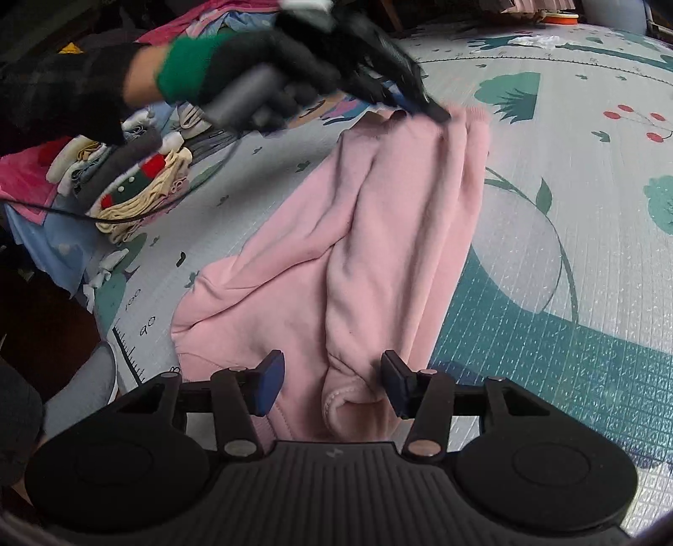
From the viewpoint of this shot, is the point at (599, 317) under 0.08 metres away? Yes or no?
Answer:
No.
Tell me the distance between the point at (364, 105) and the pink trousers at pixel (370, 234). Answer in m. Just the number.
Answer:
0.370
What's the depth to the point at (268, 428) (m)? Just the number.
Answer:
0.170
How far does the point at (362, 491) lie from the point of view of this shot (m)? Just the number.
Answer:
0.043
